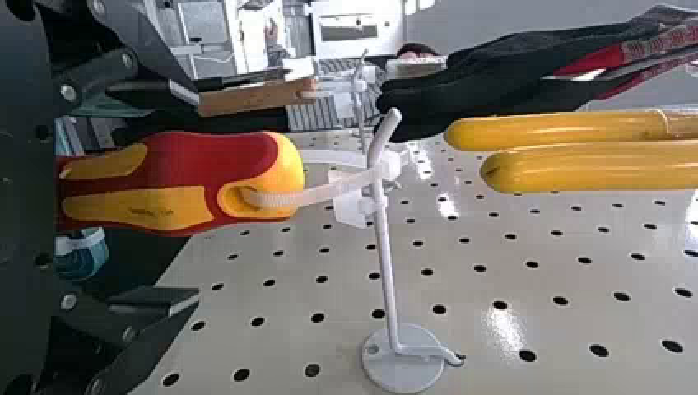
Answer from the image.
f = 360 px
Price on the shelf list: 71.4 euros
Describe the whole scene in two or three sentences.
A dark gripper at the left edge faces a pale perforated panel with items displayed on white hooks, and the view appears turned sideways. A red and yellow handle hangs nearest the gripper, with two smooth yellow handles on the right. Black and red items, a wooden-looking handle and a bright room are visible behind them.
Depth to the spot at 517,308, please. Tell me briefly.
16.7 cm.
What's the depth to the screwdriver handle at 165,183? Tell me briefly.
About 9.4 cm.
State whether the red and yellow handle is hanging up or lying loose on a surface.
It is hanging up, held by a loop on a white hook.
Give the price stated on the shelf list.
The stated price is 71.4 euros.
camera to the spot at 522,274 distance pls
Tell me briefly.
Close to 18.9 cm.
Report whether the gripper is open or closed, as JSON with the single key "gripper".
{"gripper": "open"}
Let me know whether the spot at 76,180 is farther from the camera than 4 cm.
yep
